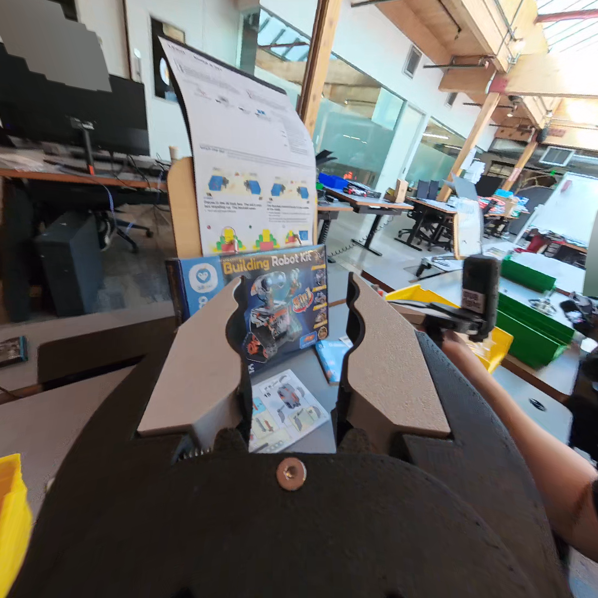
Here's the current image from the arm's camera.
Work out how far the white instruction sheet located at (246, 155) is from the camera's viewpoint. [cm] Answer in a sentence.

The distance from the camera to the white instruction sheet located at (246, 155) is 46.5 cm.

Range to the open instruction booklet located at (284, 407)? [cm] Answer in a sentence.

The open instruction booklet located at (284, 407) sits 44.9 cm from the camera.

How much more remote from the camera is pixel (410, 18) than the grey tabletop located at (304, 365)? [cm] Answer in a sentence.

The additional distance from the camera to pixel (410, 18), beyond the grey tabletop located at (304, 365), is 386.0 cm.

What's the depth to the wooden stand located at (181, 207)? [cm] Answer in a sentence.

The distance from the camera to the wooden stand located at (181, 207) is 41.3 cm.

